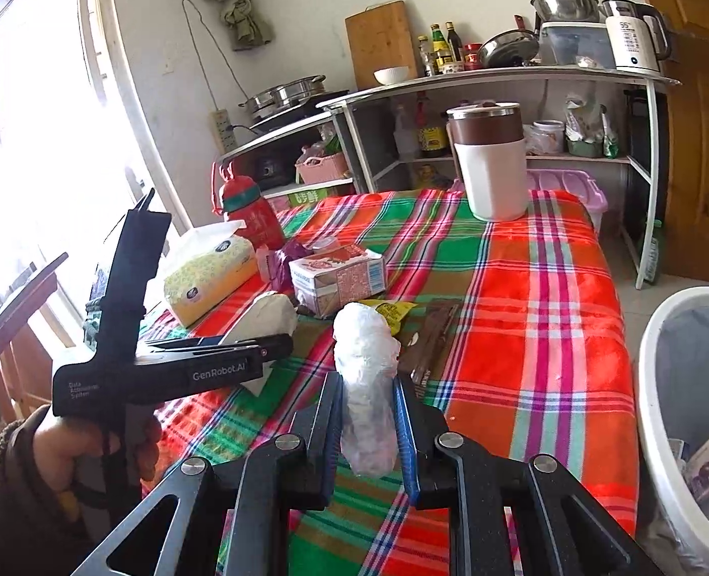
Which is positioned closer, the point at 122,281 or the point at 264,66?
the point at 122,281

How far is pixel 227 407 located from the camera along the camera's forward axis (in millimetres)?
221

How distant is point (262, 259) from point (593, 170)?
4.245ft

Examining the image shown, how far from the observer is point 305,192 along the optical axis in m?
1.291

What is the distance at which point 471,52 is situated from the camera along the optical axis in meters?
0.891

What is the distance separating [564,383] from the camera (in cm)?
14.8

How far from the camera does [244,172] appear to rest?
140.7cm

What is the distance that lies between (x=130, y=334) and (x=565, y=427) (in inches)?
9.10

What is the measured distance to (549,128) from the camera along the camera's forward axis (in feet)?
2.810

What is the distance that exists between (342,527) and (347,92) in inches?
58.41

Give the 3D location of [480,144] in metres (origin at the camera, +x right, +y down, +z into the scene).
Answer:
(0.132, -0.155, 0.286)

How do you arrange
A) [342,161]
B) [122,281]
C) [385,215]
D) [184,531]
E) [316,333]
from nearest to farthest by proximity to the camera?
[184,531], [122,281], [316,333], [385,215], [342,161]

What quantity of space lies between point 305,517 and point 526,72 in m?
1.014

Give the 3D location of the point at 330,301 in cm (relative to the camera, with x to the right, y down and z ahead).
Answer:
(-2.0, 1.1, 24.8)

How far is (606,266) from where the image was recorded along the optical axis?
219 mm

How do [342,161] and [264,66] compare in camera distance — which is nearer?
[342,161]

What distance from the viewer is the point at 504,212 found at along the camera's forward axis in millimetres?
321
